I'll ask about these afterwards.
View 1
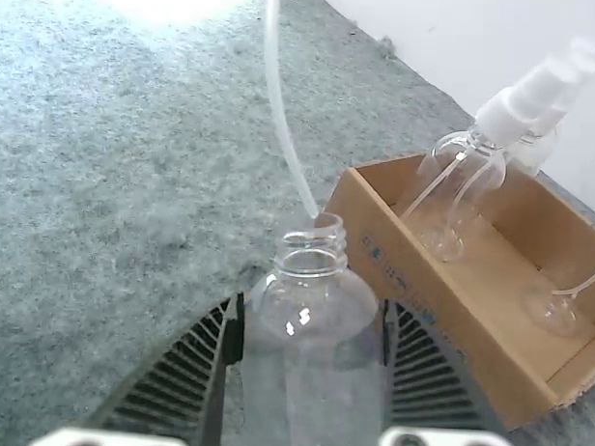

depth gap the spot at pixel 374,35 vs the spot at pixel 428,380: 0.441 m
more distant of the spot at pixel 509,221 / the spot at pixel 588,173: the spot at pixel 588,173
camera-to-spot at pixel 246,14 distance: 0.448 m
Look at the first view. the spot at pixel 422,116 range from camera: 0.429 m
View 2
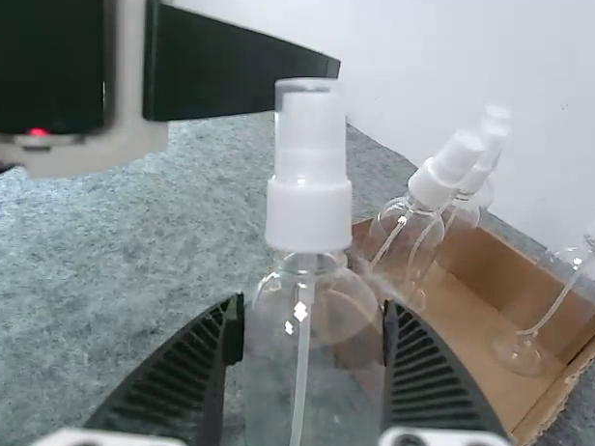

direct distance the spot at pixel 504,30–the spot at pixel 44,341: 0.485 m
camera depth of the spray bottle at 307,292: 0.116 m
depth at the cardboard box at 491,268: 0.333 m
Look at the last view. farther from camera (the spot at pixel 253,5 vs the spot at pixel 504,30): the spot at pixel 253,5
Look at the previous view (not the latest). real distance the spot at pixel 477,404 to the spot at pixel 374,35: 0.527 m
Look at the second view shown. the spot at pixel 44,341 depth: 0.231 m
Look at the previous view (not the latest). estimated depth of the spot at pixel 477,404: 0.085 m
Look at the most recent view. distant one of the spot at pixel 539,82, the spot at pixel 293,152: the spot at pixel 539,82
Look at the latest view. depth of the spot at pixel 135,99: 0.090 m
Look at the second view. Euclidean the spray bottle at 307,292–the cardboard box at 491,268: 0.262 m
